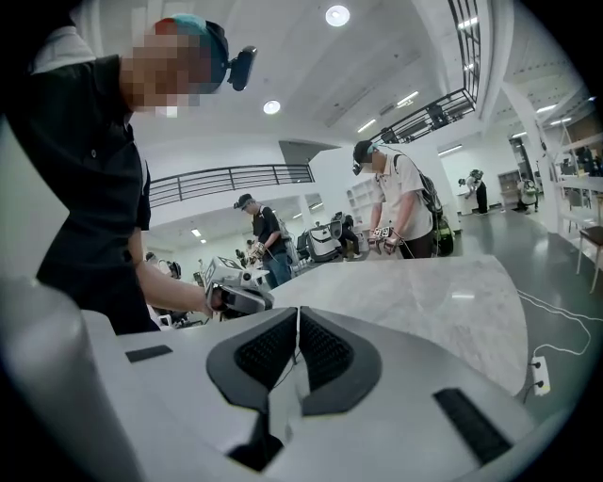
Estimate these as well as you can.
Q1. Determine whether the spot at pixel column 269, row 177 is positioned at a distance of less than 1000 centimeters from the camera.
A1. Yes.

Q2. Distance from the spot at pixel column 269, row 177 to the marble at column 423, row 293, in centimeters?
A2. 517.7 centimeters

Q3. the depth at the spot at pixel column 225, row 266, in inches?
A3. It's 10.7 inches away.

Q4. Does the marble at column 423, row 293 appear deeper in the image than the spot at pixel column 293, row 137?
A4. No.

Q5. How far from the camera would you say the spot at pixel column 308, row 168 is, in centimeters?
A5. Maybe 551.3 centimeters.

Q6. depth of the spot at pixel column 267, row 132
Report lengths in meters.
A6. Looks like 4.802 meters.

